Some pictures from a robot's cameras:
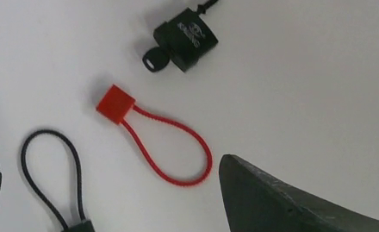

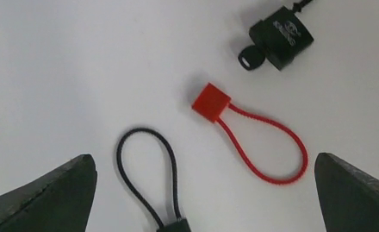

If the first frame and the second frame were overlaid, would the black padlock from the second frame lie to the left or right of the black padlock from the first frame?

Right

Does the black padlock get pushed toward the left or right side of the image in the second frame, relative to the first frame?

Right

